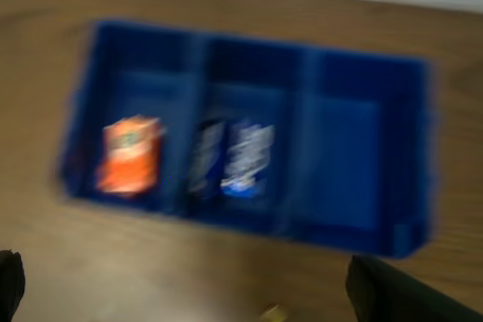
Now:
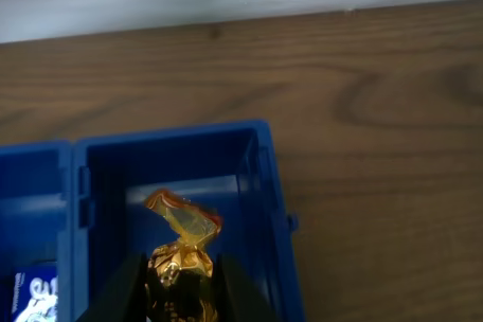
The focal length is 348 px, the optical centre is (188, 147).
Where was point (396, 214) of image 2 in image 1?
[477, 155]
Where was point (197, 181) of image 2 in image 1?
[347, 101]
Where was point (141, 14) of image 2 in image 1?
out of view
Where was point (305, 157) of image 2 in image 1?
hidden
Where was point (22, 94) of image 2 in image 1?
[234, 20]
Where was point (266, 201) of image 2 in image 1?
[416, 105]
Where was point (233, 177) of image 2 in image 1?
[372, 104]
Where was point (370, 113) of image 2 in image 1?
[476, 88]
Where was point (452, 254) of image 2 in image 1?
out of view
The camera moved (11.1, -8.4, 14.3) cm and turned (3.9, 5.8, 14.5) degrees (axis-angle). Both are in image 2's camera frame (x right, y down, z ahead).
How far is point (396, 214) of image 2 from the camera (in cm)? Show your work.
Same point in image 1: (477, 155)
Lens distortion: small
Without the rotation = (477, 155) rotated by (-3.9, -5.8, -14.5) degrees = (418, 114)
Shift in y = 114 - 214 = -100 px
Pixels from centre = 114 - 147 = -33 px
Depth = (focal length × move down - pixels from centre × move ahead) / shift = (348 × (-8.4) - (-33) × 14.3) / (-100) = (-2923.2 - (-471.9)) / (-100) = -2451.3 / (-100) = 24.5 cm
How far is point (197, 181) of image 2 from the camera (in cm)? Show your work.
Same point in image 1: (347, 101)
Lens distortion: small
Without the rotation = (347, 101) rotated by (-3.9, -5.8, -14.5) degrees = (293, 94)
Shift in x = 293 - 197 = 96 px
Pixels from centre = 293 - 188 = 105 px
Depth = (focal length × move right - pixels from centre × move ahead) / shift = (348 × 11.1 - 105 × 14.3) / 96 = (3862.8 - 1501.5) / 96 = 2361.3 / 96 = 24.6 cm
